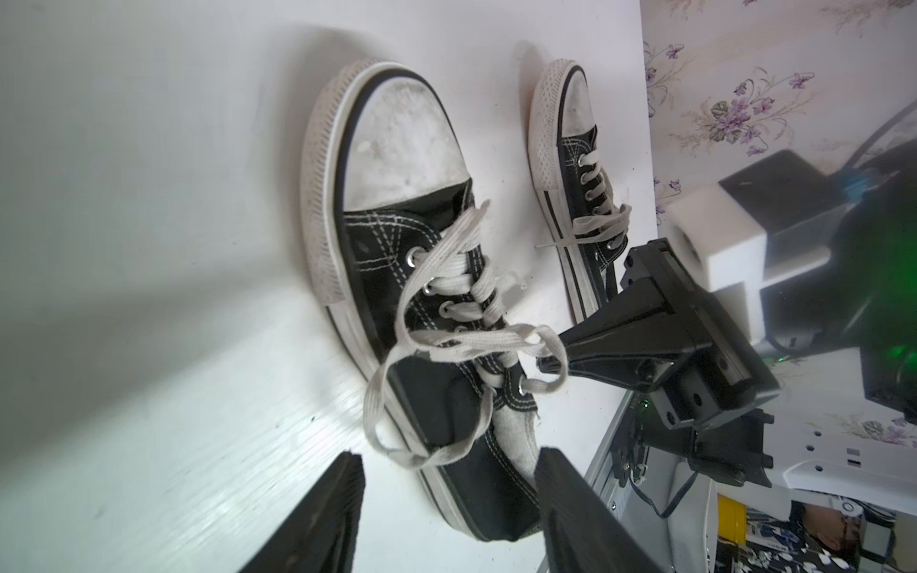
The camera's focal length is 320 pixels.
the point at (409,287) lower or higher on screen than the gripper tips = higher
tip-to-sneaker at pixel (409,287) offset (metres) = 0.019 to the left, 0.025 up, 0.058 forward
